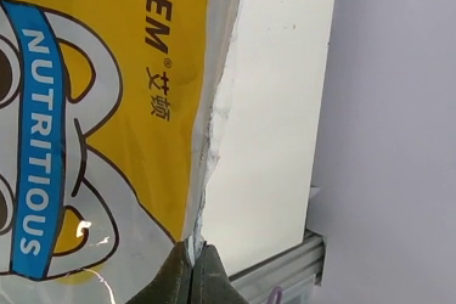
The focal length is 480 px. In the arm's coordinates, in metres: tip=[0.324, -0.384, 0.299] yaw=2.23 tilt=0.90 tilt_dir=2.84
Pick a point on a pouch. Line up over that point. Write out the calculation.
Pouch: pixel (32, 78)
Spot straight below the gripper: (130, 220)
Gap right in the image ≈ -0.012 m
Gap up in the image ≈ 0.048 m
Image right, in the arm's axes = (cos(yaw), sin(yaw)) = (cos(2.23), sin(2.23)) = (-0.612, 0.790)
Image up, in the arm's axes = (-sin(yaw), cos(yaw)) = (-0.790, -0.612)
Move = gap right · image right + gap up · image up = -0.012 · (-0.612, 0.790) + 0.048 · (-0.790, -0.612) = (-0.031, -0.039) m
Target = tip + move = (0.324, -0.384) + (-0.031, -0.039) = (0.293, -0.423) m
Length of the move = √((-0.031)² + (-0.039)²) = 0.050 m
Lined up before moving (within 0.02 m)? 0.050 ≥ 0.02, so no
